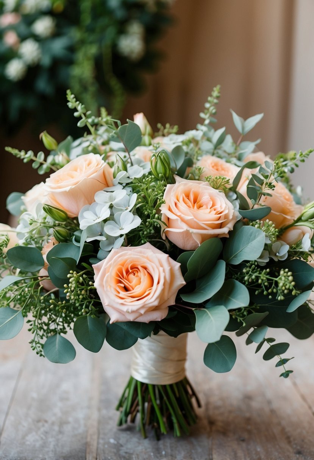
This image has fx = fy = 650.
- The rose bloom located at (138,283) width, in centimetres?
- Close to 7.7 centimetres.
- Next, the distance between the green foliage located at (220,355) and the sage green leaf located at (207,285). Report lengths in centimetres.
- About 6.8 centimetres.
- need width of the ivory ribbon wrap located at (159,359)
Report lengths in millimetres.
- That'd be about 54 millimetres.
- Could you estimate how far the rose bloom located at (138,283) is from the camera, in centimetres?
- Maybe 56.4 centimetres.
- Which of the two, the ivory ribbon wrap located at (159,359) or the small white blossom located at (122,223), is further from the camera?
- The ivory ribbon wrap is further.
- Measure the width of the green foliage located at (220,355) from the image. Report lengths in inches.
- About 1.2 inches.
